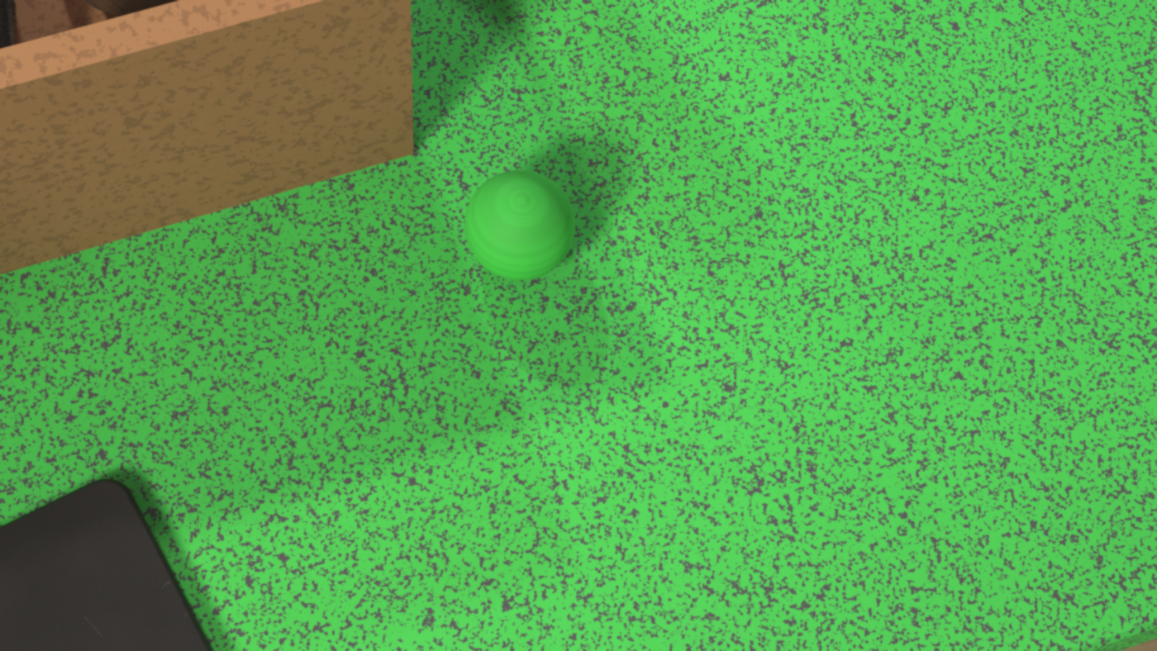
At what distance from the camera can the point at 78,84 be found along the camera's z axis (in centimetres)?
64.6

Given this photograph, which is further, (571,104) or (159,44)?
(571,104)

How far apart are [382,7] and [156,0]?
139 mm

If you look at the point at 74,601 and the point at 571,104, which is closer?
the point at 74,601

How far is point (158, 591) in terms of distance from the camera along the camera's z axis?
68.6cm

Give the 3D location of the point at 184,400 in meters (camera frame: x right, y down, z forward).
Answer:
(-0.139, 0.026, 0.723)

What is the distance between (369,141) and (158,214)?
0.08 m

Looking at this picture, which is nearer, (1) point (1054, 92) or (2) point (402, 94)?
(2) point (402, 94)

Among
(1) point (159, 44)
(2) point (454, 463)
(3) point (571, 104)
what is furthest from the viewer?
(3) point (571, 104)

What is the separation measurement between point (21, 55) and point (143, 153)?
0.07 meters

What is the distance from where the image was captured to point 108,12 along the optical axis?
2.515 feet

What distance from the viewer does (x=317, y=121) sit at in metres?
0.72

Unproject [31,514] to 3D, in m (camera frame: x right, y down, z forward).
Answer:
(-0.186, 0.064, 0.694)

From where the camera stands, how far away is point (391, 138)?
751 millimetres

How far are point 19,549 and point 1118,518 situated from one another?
38.3 centimetres

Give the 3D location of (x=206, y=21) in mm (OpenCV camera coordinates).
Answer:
(-118, -96, 647)

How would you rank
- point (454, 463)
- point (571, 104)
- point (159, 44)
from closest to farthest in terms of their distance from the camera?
point (159, 44), point (454, 463), point (571, 104)

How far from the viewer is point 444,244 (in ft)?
2.47

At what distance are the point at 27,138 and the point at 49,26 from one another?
0.416ft

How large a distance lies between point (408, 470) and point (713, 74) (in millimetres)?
199

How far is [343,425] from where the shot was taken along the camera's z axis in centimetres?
72.3

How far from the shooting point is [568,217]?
728mm

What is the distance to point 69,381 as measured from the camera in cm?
72.3
